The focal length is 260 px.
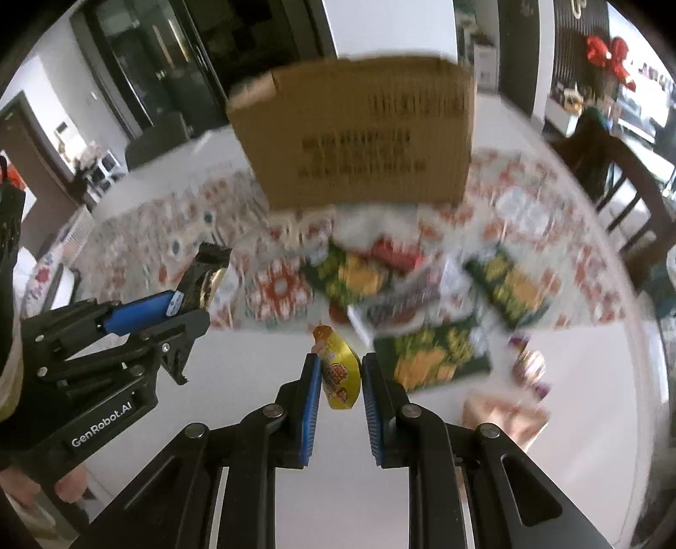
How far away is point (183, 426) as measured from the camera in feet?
0.63

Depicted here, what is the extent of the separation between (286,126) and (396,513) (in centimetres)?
33.2

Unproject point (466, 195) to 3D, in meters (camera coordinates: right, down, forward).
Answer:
(0.152, -0.096, 0.276)

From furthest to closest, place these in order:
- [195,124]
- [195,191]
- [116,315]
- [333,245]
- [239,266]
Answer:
[195,124] > [195,191] > [239,266] > [333,245] > [116,315]

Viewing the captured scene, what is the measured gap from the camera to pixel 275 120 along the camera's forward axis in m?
0.21

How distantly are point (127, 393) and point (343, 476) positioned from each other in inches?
6.26

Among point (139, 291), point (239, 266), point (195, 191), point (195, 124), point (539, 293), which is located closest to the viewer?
point (539, 293)

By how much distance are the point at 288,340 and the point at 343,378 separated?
0.13 m

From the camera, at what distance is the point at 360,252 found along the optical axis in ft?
0.85

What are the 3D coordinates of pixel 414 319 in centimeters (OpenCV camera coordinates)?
(6.4, 3.7, 20.9)

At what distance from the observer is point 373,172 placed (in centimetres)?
25.0

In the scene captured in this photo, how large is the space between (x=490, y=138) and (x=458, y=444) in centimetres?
45.4

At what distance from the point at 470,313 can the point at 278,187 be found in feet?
0.78

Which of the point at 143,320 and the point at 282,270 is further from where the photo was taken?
the point at 282,270

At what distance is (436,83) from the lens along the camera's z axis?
0.16 m

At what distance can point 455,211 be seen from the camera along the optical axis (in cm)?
26.5

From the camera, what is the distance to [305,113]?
20.1 centimetres

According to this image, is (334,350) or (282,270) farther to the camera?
(282,270)

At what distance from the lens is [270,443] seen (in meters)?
0.06

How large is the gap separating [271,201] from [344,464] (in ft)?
0.93

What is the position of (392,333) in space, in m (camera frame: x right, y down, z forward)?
(0.044, 0.047, 0.204)

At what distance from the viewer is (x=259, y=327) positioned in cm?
23.6

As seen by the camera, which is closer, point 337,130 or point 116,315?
point 116,315
